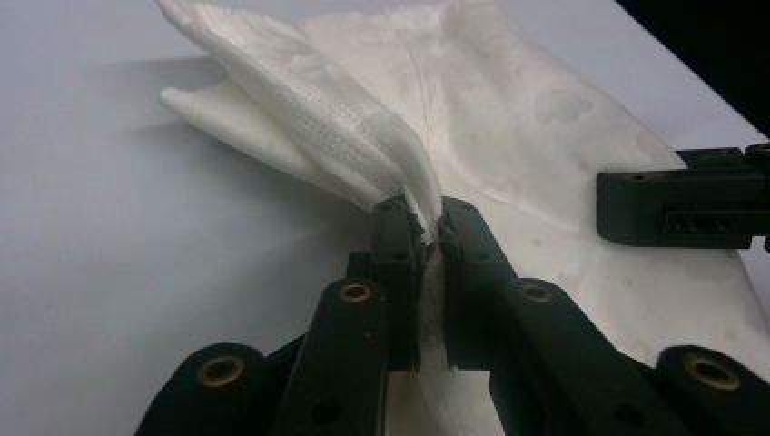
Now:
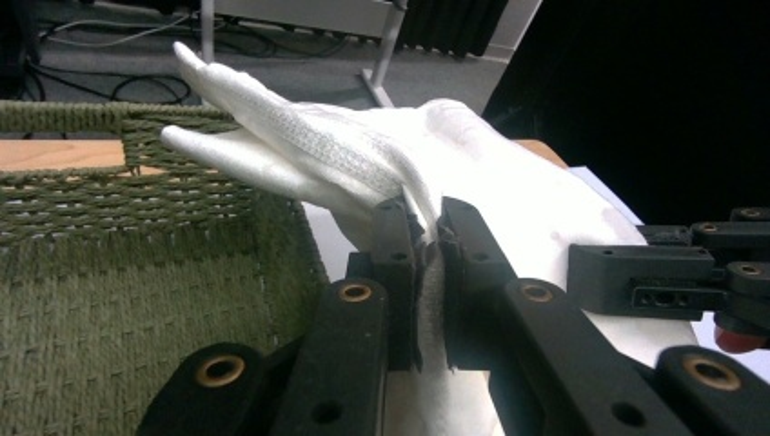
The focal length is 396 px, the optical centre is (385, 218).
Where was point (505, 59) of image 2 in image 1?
out of view
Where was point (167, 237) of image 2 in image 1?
out of view
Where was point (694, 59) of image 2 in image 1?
out of view
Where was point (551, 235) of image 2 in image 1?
moved
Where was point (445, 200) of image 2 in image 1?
moved
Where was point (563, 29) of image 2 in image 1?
out of view
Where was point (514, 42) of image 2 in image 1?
out of view
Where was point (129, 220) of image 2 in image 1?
out of view
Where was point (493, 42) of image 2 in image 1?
out of view
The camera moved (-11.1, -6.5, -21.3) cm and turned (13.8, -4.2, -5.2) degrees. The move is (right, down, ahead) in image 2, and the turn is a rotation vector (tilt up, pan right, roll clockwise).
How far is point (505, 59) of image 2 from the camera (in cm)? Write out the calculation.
Same point in image 1: out of view, so can't triangulate
Depth: about 278.4 cm
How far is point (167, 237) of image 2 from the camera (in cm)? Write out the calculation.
Same point in image 1: out of view, so can't triangulate
Depth: about 31.8 cm
